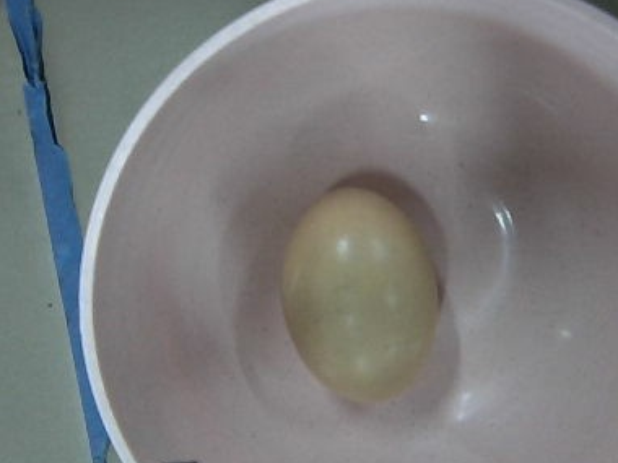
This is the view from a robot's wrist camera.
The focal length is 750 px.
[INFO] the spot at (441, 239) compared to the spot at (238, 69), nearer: the spot at (238, 69)
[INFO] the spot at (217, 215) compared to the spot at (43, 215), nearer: the spot at (217, 215)
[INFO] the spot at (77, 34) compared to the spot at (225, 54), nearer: the spot at (225, 54)
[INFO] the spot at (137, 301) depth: 18.0 cm
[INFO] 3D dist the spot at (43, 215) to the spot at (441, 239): 12.2 cm
